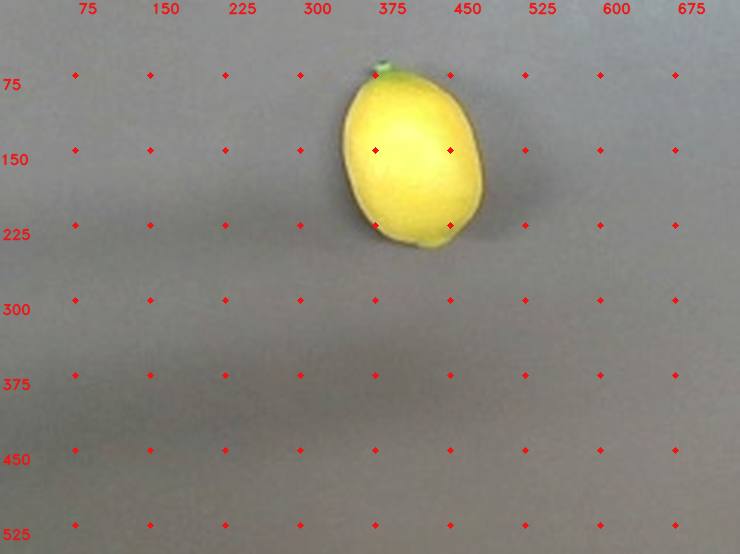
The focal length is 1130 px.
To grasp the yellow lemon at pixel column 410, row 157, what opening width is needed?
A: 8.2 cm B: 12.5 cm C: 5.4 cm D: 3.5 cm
A: 8.2 cm
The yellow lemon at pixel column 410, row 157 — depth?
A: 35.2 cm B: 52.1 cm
B: 52.1 cm
